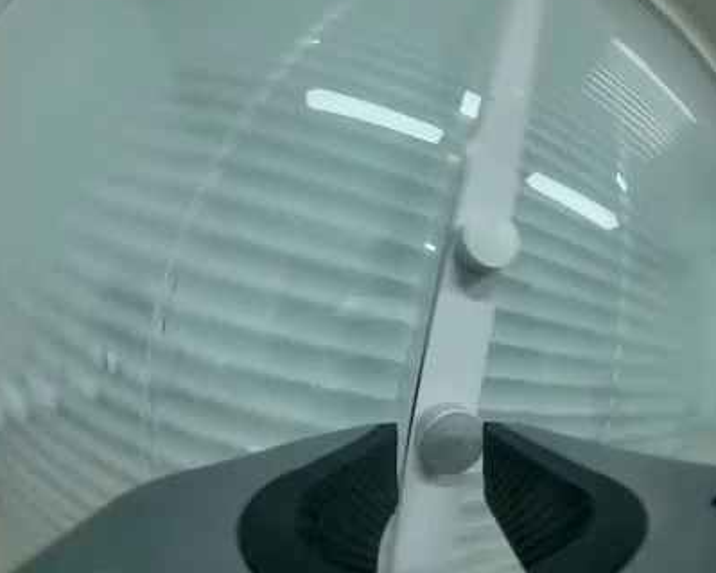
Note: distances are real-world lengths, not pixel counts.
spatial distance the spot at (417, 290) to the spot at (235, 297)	11 centimeters.
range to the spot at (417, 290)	16 centimeters.
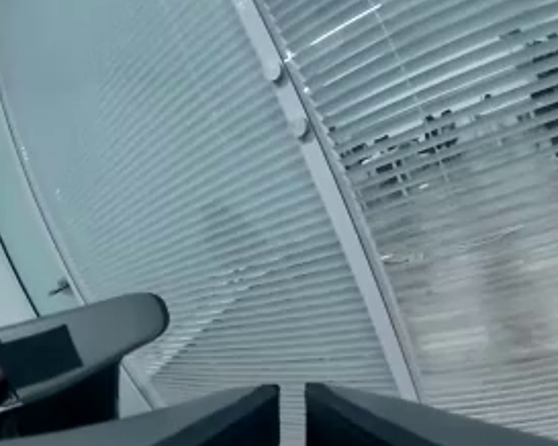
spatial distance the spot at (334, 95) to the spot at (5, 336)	53 centimeters.
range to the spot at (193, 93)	64 centimeters.
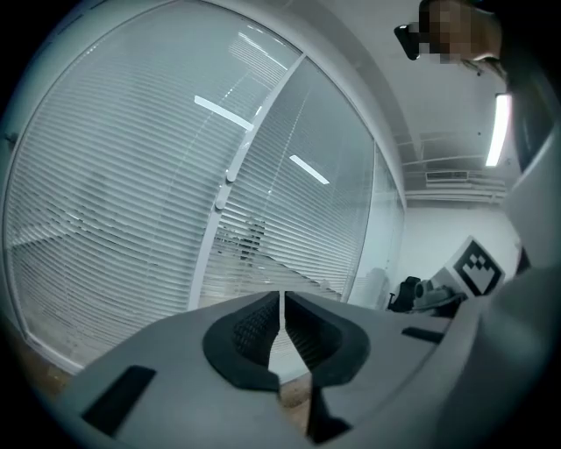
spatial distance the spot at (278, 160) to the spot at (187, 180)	40 centimeters.
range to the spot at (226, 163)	47 centimeters.
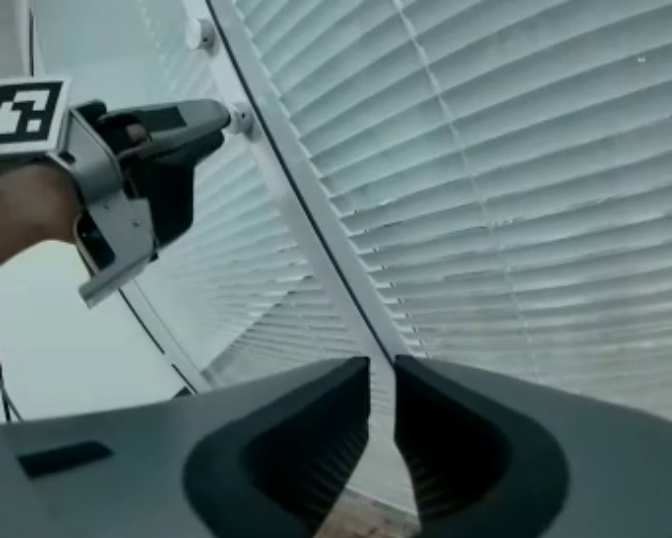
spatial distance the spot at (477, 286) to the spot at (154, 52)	56 centimeters.
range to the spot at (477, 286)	26 centimeters.
